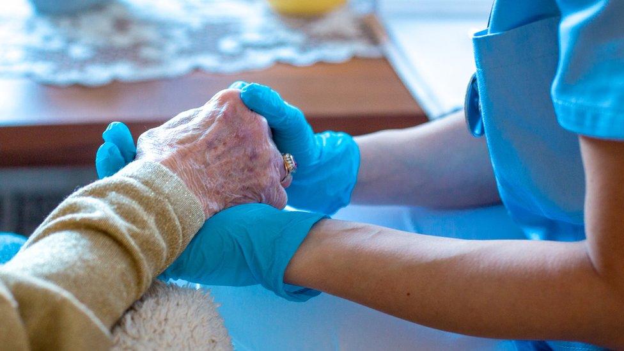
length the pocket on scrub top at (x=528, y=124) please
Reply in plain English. 16.0cm.
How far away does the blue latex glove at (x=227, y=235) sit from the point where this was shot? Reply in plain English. 79.2cm from the camera.
